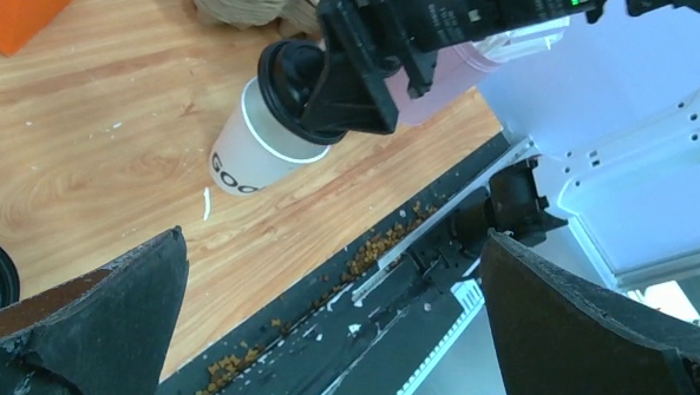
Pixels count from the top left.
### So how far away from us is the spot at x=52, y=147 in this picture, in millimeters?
It's about 415 millimeters away.

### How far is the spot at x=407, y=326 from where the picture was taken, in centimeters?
I'd estimate 56.7 centimeters.

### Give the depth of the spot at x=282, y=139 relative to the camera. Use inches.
Depth: 16.3 inches.

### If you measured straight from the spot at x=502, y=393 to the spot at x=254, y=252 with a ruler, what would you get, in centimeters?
The distance is about 35.1 centimeters.

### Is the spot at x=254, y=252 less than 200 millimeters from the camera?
No

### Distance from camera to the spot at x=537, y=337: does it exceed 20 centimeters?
No

